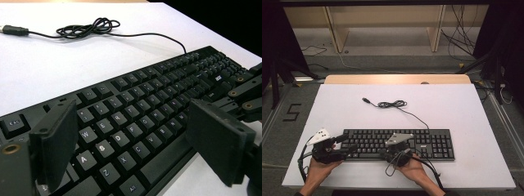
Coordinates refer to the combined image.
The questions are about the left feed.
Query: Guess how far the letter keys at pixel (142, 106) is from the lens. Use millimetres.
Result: 201 millimetres
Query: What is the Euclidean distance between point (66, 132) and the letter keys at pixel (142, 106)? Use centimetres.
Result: 12.6 centimetres
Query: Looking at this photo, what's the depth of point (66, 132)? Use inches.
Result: 3.2 inches
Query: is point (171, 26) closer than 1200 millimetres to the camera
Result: yes
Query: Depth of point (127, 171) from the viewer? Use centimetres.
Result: 14.5 centimetres
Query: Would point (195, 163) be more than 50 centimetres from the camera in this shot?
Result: no
